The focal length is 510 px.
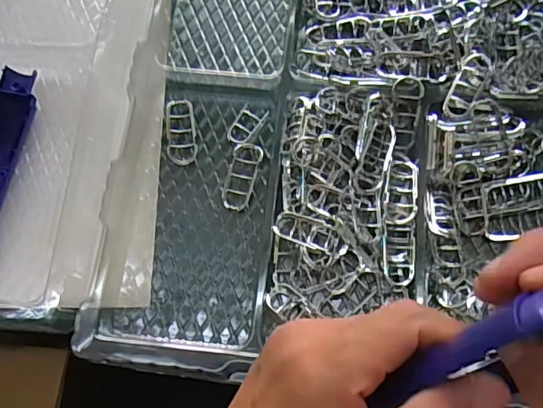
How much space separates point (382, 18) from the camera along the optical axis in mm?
407

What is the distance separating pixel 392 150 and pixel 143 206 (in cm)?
18.6

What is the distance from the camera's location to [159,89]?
1.338 feet

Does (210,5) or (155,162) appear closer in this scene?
(155,162)

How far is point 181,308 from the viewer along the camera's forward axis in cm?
35.7

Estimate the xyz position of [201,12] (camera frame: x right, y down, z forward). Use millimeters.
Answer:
(-59, -162, 432)

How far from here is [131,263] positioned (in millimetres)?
365

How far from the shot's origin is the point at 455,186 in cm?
36.8

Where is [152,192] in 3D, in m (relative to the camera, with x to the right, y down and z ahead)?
(-0.089, -0.009, 0.384)

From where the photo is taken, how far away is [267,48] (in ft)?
1.38

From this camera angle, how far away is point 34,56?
416 mm

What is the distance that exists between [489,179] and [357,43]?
0.15 m

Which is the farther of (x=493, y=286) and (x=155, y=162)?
(x=155, y=162)

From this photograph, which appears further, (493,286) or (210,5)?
(210,5)

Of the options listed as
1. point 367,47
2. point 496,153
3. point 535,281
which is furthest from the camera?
point 367,47

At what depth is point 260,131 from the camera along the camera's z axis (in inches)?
15.54

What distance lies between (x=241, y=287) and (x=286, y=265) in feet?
0.12

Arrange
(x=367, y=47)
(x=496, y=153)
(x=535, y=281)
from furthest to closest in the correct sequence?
1. (x=367, y=47)
2. (x=496, y=153)
3. (x=535, y=281)

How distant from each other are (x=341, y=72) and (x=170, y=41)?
14.3 centimetres

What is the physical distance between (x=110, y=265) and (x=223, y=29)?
21.2 cm

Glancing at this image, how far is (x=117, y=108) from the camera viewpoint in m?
0.41

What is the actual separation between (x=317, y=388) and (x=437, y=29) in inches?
11.79

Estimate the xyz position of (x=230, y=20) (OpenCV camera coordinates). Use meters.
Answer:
(-0.034, -0.154, 0.430)
